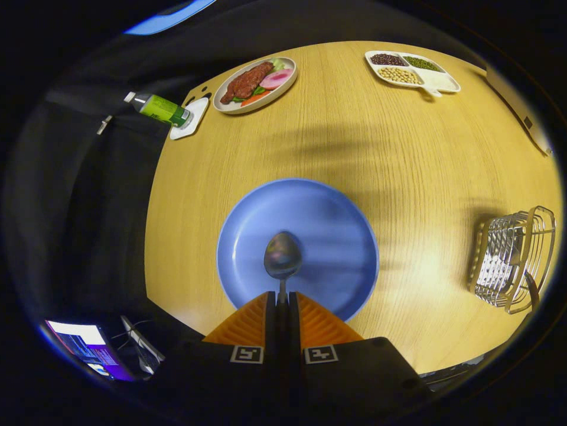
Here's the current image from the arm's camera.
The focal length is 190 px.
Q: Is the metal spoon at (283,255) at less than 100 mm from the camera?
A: No
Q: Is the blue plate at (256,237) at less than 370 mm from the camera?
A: Yes
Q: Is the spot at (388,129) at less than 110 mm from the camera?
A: No
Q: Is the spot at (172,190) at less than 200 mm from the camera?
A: No
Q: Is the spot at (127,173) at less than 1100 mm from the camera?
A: Yes
